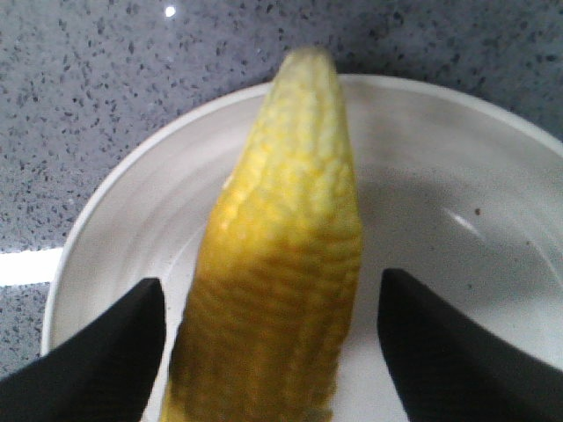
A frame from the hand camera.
- With columns numbered from the left edge, is the column shift that would bring the cream plate at (x=460, y=179) to the centre positive or negative?
= negative
- Which side of the photo is the cream plate at (x=460, y=179) on, right or left?
= right
